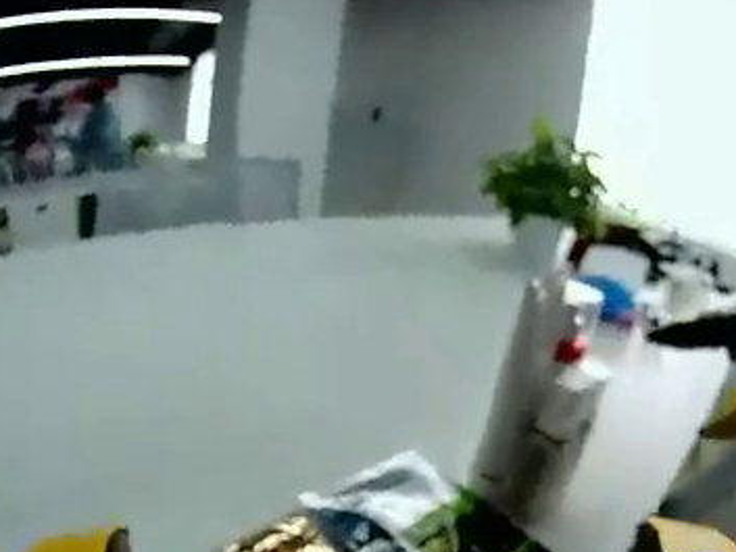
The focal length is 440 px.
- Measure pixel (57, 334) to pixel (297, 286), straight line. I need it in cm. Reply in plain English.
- Just about 39.8 centimeters.
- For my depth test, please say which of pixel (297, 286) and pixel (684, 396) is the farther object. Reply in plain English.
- Probably pixel (297, 286).
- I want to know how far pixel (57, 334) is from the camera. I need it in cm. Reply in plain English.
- Roughly 48.3 centimeters from the viewpoint.
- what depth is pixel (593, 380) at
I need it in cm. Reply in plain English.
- Roughly 26.3 centimeters from the viewpoint.
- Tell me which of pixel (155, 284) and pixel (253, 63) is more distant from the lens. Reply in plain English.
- The farther one is pixel (253, 63).
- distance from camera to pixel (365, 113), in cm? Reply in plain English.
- I'd say 334.8 centimeters.
